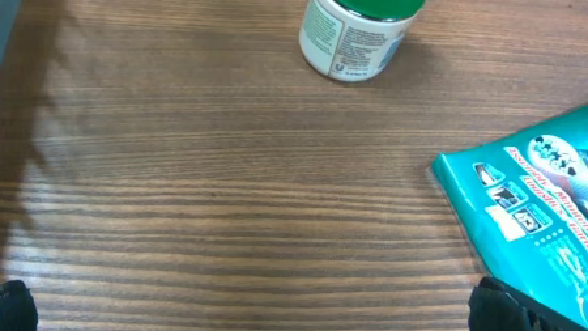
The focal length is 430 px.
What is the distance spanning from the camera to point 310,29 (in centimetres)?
28.0

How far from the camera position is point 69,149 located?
23.2cm

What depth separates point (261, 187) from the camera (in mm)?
247

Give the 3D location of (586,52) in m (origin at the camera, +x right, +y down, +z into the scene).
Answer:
(0.241, -0.094, 0.370)

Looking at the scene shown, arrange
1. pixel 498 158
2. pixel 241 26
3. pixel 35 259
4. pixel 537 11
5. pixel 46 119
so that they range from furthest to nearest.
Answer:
pixel 537 11, pixel 241 26, pixel 498 158, pixel 46 119, pixel 35 259

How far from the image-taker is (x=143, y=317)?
0.201 m

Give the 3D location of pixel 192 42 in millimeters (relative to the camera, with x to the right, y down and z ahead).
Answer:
(-71, -86, 288)

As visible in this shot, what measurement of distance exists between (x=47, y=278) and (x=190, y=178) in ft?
0.288

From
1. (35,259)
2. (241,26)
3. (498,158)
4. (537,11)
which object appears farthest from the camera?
(537,11)

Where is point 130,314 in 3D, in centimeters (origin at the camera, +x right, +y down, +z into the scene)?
(-7.9, 7.2, 20.0)

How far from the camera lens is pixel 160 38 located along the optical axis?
284mm

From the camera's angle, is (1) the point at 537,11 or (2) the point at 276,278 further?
(1) the point at 537,11

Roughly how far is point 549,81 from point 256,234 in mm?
265

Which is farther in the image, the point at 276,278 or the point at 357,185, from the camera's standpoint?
the point at 357,185

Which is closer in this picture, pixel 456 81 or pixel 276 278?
pixel 276 278

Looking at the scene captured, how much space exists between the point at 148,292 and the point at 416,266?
0.145 metres

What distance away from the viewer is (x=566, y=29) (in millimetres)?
381

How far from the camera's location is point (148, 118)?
252mm

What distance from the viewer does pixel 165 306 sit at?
0.206 m

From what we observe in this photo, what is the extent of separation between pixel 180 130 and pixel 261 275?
99 millimetres

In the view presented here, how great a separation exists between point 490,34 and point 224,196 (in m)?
0.263

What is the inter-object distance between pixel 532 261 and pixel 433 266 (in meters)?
0.051

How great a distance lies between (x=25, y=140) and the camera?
0.228 m
